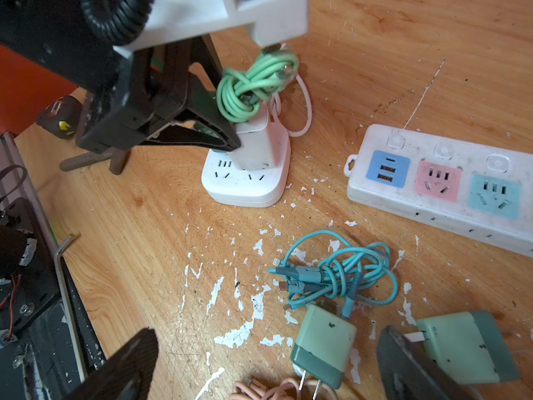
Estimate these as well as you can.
Prompt: Which of the long power strip or the green adapters is nearest the gripper's fingertips? Use a full sentence.
Response: Looking at the long power strip and the green adapters, the one closer to the robot's fingers is the green adapters.

Prompt: Would the small white socket block remain out ahead of the end effector after it moves 9 inches forward?
Response: nope

Prompt: After a 2.7 inches push forward along its pointing axis, is the end effector still shy of the white charger?
Response: yep

Prompt: In the gripper's own coordinates, how far up or down is the white charger from its approach axis (inches)? Use a full sentence.
Response: Looking through the wrist camera, the vertical separation between the gripper's forward line and the white charger is 1 inch up.

